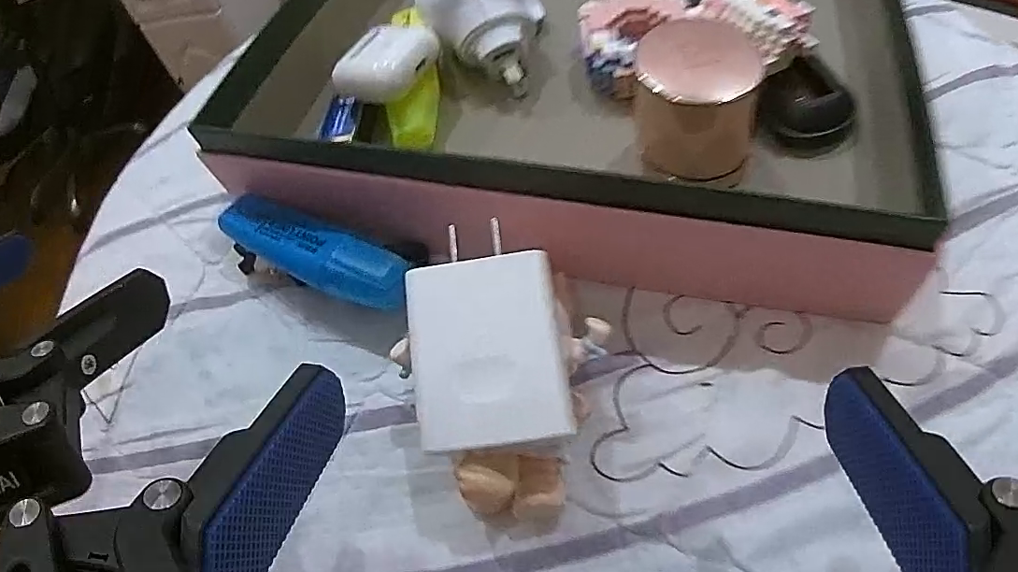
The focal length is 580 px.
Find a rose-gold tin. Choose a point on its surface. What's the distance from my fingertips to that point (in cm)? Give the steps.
Where the fingertips would meet: pixel (585, 368), depth ~ 12.9 cm
Rose-gold tin: pixel (697, 72), depth ~ 18.5 cm
Forward = object depth - fingertip depth = 18.5 - 12.9 = 5.6 cm
Right of the fingertips ~ 3.8 cm
Down from the fingertips ~ -8.2 cm
Total distance = sqrt(forward**2 + right**2 + down**2) = sqrt(5.6**2 + 3.8**2 + (-8.2)**2) = 10.6 cm
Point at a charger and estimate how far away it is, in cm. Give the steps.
Location: (490, 376)
Opposite edges: (408, 349), (558, 325)
Apparent span = sqrt((558 - 408)**2 + (349 - 325)**2) = 152 px
Physical span ~ 3.9 cm
Distance = focal length * physical span / apparent span = 580 * 3.9 / 152 = 14.9 cm
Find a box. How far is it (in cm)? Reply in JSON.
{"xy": [838, 232], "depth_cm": 15.2}
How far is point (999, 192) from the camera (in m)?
0.205
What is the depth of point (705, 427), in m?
0.172
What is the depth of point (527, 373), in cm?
13.6
